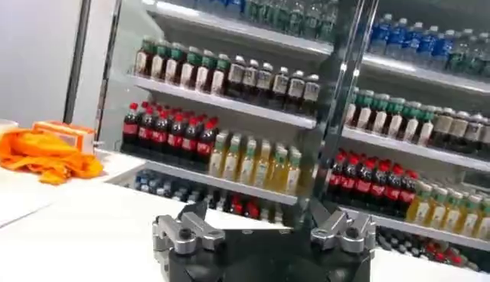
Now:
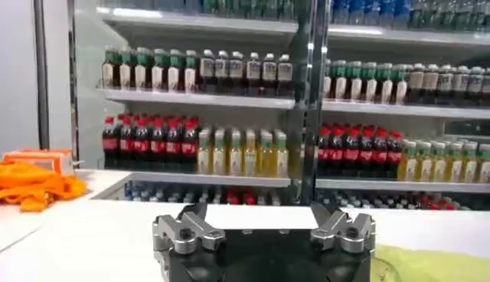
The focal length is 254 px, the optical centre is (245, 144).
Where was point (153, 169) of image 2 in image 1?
[165, 162]
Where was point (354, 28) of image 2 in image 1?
[389, 61]
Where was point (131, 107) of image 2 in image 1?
[156, 98]
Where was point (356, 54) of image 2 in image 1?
[386, 87]
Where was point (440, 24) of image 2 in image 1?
[478, 73]
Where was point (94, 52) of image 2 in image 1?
[132, 39]
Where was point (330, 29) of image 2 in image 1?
[364, 58]
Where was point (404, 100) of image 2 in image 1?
[427, 142]
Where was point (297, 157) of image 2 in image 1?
[308, 177]
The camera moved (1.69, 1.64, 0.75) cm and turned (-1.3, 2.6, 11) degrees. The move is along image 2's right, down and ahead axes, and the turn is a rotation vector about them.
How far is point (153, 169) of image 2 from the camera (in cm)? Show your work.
Match in image 1: (165, 162)
Lens distortion: small
Without the rotation = (165, 162) rotated by (1.3, -2.6, -11) degrees = (157, 173)
Parallax in x = 157 − 153 = 4 px, too small to triangulate
Depth ≈ 115.1 cm
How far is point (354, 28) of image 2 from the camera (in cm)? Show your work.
Match in image 1: (389, 61)
Lens distortion: small
Without the rotation = (389, 61) rotated by (1.3, -2.6, -11) degrees = (357, 32)
Parallax in y = 32 − 28 = 4 px, too small to triangulate
Depth ≈ 120.3 cm
